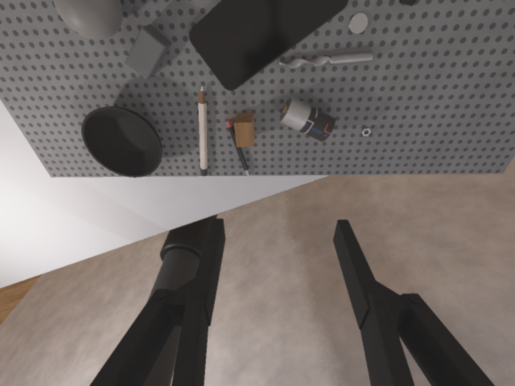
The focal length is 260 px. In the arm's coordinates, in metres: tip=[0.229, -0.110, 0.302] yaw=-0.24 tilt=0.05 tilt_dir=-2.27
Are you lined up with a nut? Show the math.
Nut: pixel (365, 133)
Where the gripper would land: (275, 107)
Offset right in the image ≈ 0.121 m
Offset up in the image ≈ -0.033 m
Image right, in the arm's axes = (cos(yaw), sin(yaw)) = (cos(-0.24), sin(-0.24)) = (0.971, -0.238)
Image up, in the arm's axes = (-sin(yaw), cos(yaw)) = (0.238, 0.971)
Move = offset right · image right + offset up · image up = 0.121 · (0.971, -0.238) + (-0.033) · (0.238, 0.971) = (0.110, -0.061) m
Target = tip + move = (0.229, -0.110) + (0.110, -0.061) = (0.339, -0.171) m
Distance to move = √(0.110² + (-0.061)²) = 0.126 m
Lined up (within 0.02 m)? 0.126 ≥ 0.02, so no
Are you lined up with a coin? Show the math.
Coin: pixel (358, 22)
Where the gripper would land: (275, 107)
Offset right in the image ≈ 0.083 m
Offset up in the image ≈ 0.090 m
Image right, in the arm's axes = (cos(yaw), sin(yaw)) = (cos(-0.24), sin(-0.24)) = (0.971, -0.238)
Image up, in the arm's axes = (-sin(yaw), cos(yaw)) = (0.238, 0.971)
Move = offset right · image right + offset up · image up = 0.083 · (0.971, -0.238) + 0.090 · (0.238, 0.971) = (0.102, 0.068) m
Target = tip + move = (0.229, -0.110) + (0.102, 0.068) = (0.331, -0.042) m
Distance to move = √(0.102² + 0.068²) = 0.123 m
Lined up (within 0.02 m)? 0.123 ≥ 0.02, so no
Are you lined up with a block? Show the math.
Block: pixel (245, 129)
Where the gripper would land: (275, 107)
Offset right in the image ≈ -0.037 m
Offset up in the image ≈ -0.016 m
Image right, in the arm's axes = (cos(yaw), sin(yaw)) = (cos(-0.24), sin(-0.24)) = (0.971, -0.238)
Image up, in the arm's axes = (-sin(yaw), cos(yaw)) = (0.238, 0.971)
Move = offset right · image right + offset up · image up = -0.037 · (0.971, -0.238) + (-0.016) · (0.238, 0.971) = (-0.040, -0.007) m
Target = tip + move = (0.229, -0.110) + (-0.040, -0.007) = (0.189, -0.117) m
Distance to move = √((-0.040)² + (-0.007)²) = 0.041 m
Lined up (within 0.02 m)? 0.041 ≥ 0.02, so no
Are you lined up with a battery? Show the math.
Battery: pixel (306, 119)
Where the gripper would land: (275, 107)
Offset right in the image ≈ 0.037 m
Offset up in the image ≈ -0.002 m
Image right, in the arm's axes = (cos(yaw), sin(yaw)) = (cos(-0.24), sin(-0.24)) = (0.971, -0.238)
Image up, in the arm's axes = (-sin(yaw), cos(yaw)) = (0.238, 0.971)
Move = offset right · image right + offset up · image up = 0.037 · (0.971, -0.238) + (-0.002) · (0.238, 0.971) = (0.035, -0.011) m
Target = tip + move = (0.229, -0.110) + (0.035, -0.011) = (0.264, -0.121) m
Distance to move = √(0.035² + (-0.011)²) = 0.037 m
Lined up (within 0.02 m)? 0.037 ≥ 0.02, so no
